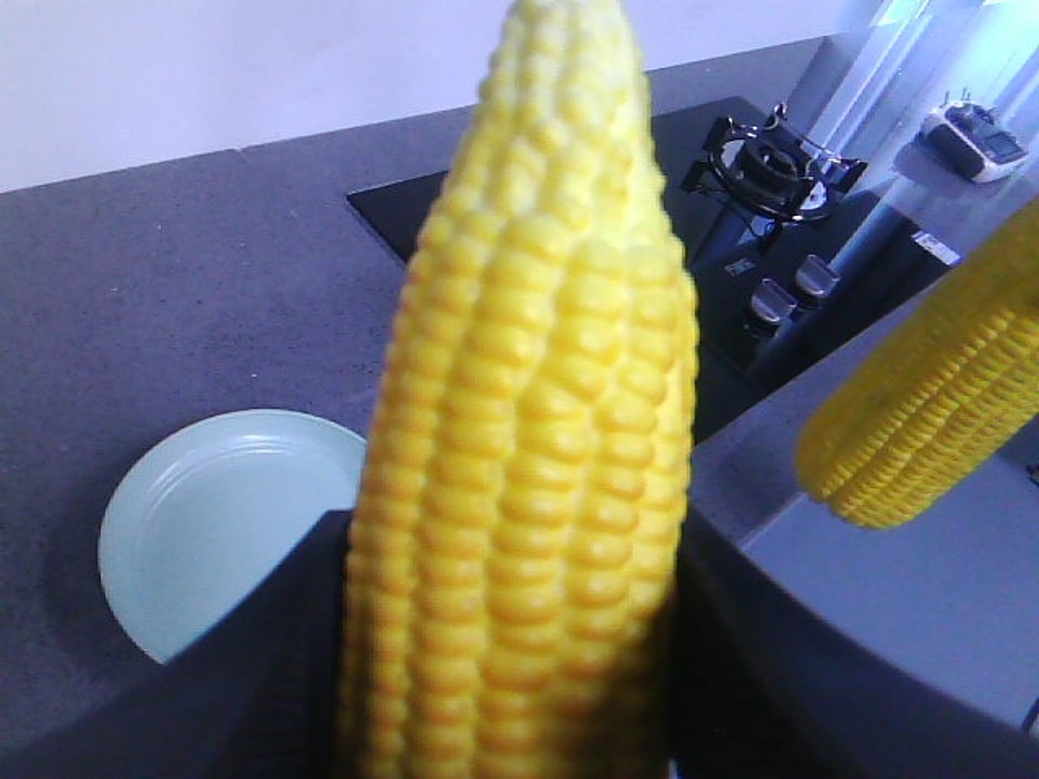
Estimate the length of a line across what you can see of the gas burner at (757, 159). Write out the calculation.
Actual size ≈ 19.7 cm
Endpoints: (708, 133), (838, 203)
Apparent size = sqrt((838 - 708)^2 + (203 - 133)^2) = 148 px
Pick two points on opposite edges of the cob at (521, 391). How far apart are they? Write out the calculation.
Actual size ≈ 3.8 cm
Endpoints: (384, 380), (691, 405)
Apparent size = sqrt((691 - 384)^2 + (405 - 380)^2) = 308 px
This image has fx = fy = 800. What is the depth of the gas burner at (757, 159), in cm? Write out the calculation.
Depth = focal length * actual size / apparent size = 800 * 19.7 / 148 = 106.5 cm
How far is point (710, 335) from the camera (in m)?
0.804
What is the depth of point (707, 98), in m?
1.191
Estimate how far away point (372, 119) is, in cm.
90.0
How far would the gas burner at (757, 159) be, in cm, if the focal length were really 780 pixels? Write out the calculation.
Depth = focal length * actual size / apparent size = 780 * 19.7 / 148 = 103.8 cm
